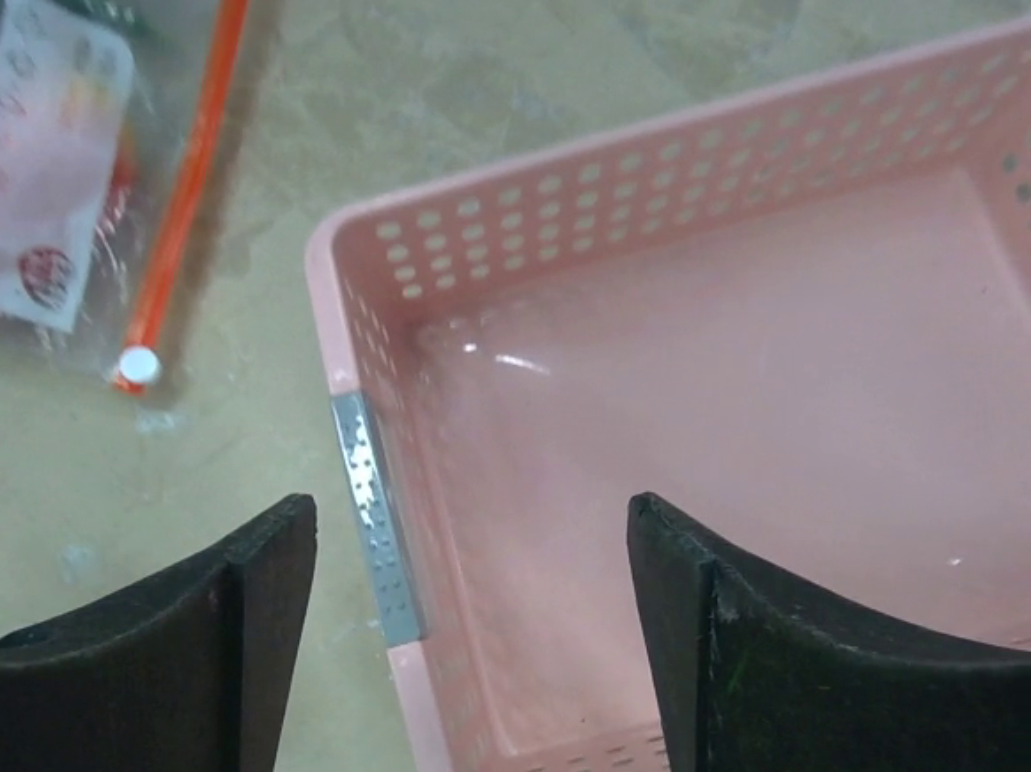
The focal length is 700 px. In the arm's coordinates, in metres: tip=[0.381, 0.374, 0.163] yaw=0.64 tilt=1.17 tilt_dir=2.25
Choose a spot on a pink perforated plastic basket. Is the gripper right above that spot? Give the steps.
Pink perforated plastic basket: at (744, 308)
Going straight down, the gripper lands at: (504, 565)
Offset right in the picture ≈ 0.107 m
Offset up in the picture ≈ 0.109 m
Picture right, in the arm's axes = (cos(yaw), sin(yaw)) = (cos(0.64), sin(0.64)) = (0.802, 0.597)
Picture up, in the arm's axes = (-sin(yaw), cos(yaw)) = (-0.597, 0.802)
Move = offset right · picture right + offset up · picture up = 0.107 · (0.802, 0.597) + 0.109 · (-0.597, 0.802) = (0.021, 0.151) m
Goal = tip + move = (0.381, 0.374) + (0.021, 0.151) = (0.402, 0.525) m
Distance to move = √(0.021² + 0.151²) = 0.152 m
Lined up (within 0.02 m)? 0.152 ≥ 0.02, so no
